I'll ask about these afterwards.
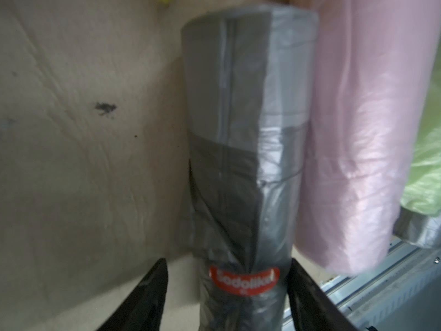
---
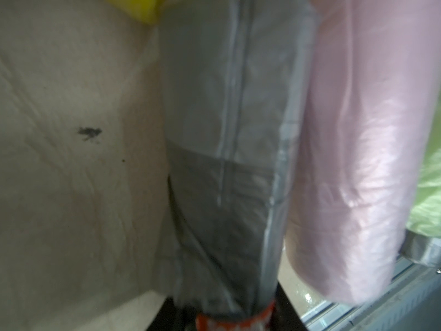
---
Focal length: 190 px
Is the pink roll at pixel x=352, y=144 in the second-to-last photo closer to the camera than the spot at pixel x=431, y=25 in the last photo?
no

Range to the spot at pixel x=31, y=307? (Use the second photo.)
roughly 8.0 cm

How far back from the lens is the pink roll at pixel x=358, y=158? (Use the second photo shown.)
roughly 6.2 cm

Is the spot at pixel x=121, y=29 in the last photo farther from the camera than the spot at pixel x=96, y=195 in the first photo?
no

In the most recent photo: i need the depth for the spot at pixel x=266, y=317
roughly 6.3 cm

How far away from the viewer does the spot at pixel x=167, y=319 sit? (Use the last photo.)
roughly 6.2 cm

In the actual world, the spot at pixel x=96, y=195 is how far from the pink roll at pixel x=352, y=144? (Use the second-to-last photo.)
roughly 10.5 cm

